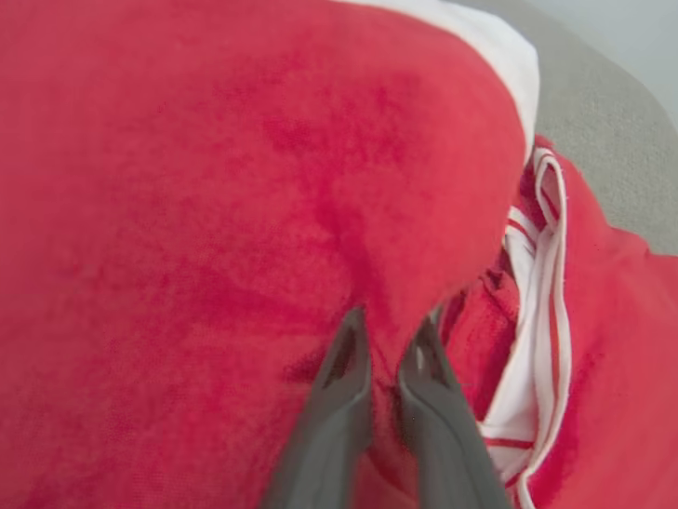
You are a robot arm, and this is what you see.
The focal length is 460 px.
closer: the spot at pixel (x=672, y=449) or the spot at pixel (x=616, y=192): The spot at pixel (x=672, y=449).
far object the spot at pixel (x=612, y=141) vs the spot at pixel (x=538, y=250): The spot at pixel (x=612, y=141).
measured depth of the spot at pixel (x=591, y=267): 20.8 centimeters.
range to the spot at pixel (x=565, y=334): 17.8 centimeters.
